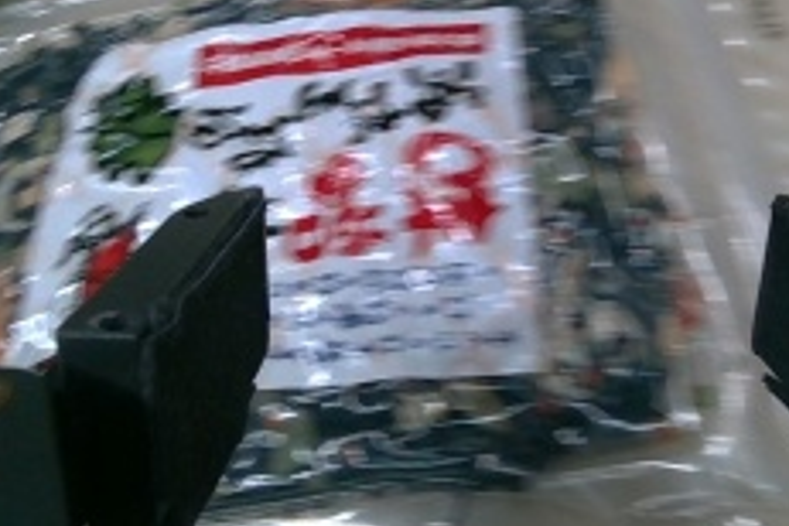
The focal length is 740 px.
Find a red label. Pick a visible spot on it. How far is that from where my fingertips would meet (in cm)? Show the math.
Where the fingertips would meet: pixel (498, 238), depth ~ 11.2 cm
Red label: pixel (305, 52), depth ~ 19.2 cm
Ahead = object depth - fingertip depth = 19.2 - 11.2 = 8.0 cm
Right of the fingertips ~ -4.3 cm
Down from the fingertips ~ -4.2 cm
Total distance = sqrt(ahead**2 + right**2 + down**2) = sqrt(8.0**2 + (-4.3)**2 + (-4.2)**2) = 10.0 cm
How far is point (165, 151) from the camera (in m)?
0.183
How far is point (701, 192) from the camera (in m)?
0.173
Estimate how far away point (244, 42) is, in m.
0.198
